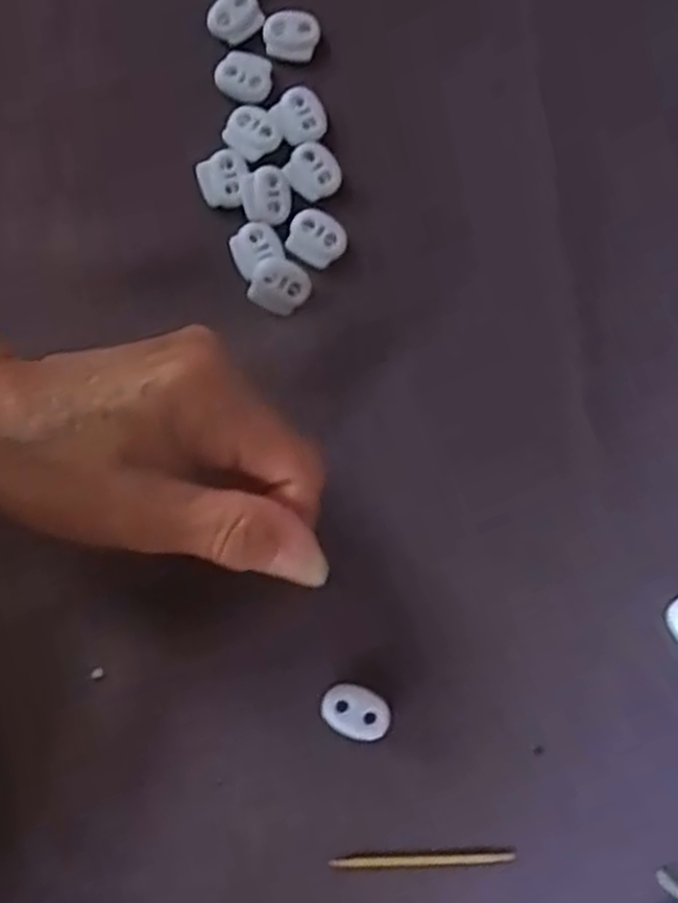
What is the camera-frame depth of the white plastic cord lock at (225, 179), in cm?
31.8
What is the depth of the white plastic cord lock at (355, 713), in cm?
28.2
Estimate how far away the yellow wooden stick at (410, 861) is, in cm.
27.5
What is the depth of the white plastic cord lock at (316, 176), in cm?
31.8
